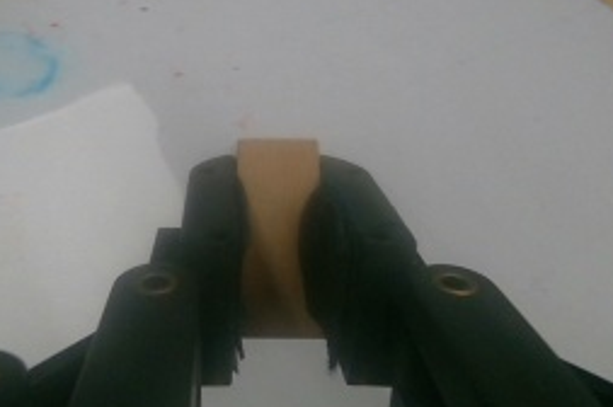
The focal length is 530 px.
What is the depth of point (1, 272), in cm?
20.4
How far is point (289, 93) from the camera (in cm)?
27.8
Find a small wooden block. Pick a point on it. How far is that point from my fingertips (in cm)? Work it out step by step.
Where the fingertips would meet: pixel (273, 217), depth ≈ 11.2 cm
Small wooden block: pixel (277, 163), depth ≈ 9.9 cm
Ahead = object depth - fingertip depth = 9.9 - 11.2 = -1.3 cm
Right of the fingertips ≈ 0.0 cm
Down from the fingertips ≈ -1.1 cm
Straight-line distance = √(ahead² + right² + down²) = √((-1.3)² + 0.0² + (-1.1)²) = 1.7 cm
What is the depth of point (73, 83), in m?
0.259
